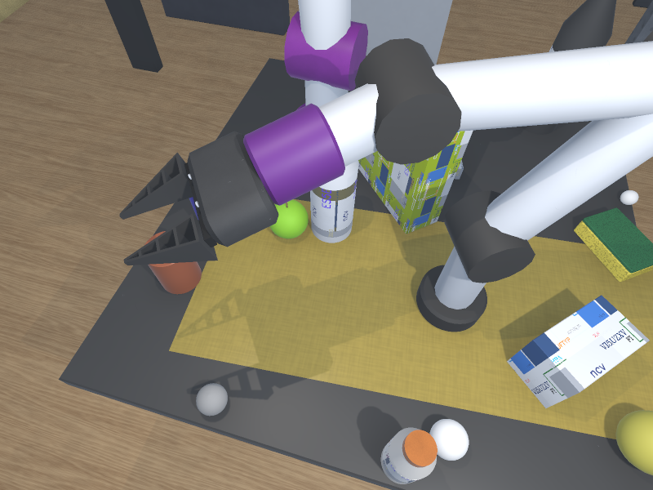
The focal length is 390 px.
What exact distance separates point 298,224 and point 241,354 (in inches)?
7.93

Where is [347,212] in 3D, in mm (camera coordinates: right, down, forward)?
(30, -47, 575)

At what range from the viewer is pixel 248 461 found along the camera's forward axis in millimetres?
1046

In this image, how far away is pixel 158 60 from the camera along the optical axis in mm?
2019

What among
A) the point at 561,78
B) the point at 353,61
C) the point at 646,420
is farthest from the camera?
the point at 353,61

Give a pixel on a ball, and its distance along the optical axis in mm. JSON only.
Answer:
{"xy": [629, 197], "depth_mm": 661}

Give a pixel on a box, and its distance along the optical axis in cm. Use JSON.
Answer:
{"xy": [576, 352], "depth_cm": 44.8}

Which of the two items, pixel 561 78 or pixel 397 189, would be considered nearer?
pixel 561 78

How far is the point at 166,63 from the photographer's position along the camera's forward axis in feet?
6.85

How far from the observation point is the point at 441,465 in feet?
1.49

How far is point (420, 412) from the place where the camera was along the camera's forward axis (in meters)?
0.48

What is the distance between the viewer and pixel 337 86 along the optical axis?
639 mm

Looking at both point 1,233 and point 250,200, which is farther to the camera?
point 1,233

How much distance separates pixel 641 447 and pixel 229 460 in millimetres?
934

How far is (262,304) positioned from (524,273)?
39.6 centimetres

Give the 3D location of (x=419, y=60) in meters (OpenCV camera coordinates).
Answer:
(0.072, -0.143, 0.308)

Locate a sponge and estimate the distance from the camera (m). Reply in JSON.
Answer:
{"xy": [617, 243], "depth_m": 0.592}

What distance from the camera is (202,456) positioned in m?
1.05

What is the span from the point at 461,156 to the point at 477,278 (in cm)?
18.7

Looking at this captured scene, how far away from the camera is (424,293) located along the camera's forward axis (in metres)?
0.54
